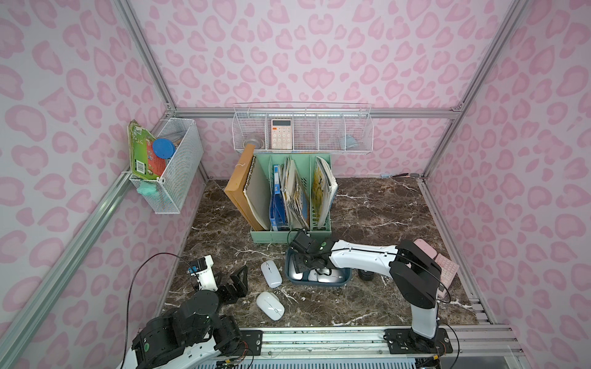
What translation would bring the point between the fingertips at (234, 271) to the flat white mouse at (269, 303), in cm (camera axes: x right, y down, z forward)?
8.8, 14.9, 10.8
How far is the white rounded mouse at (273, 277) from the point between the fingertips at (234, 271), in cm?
22.7
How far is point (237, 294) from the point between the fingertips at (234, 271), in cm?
9.5
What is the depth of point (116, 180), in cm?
68.4
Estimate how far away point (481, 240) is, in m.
0.90
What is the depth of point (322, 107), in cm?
97.7
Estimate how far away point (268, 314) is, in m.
0.80
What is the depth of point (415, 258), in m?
0.50
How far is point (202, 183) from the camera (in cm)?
125.2
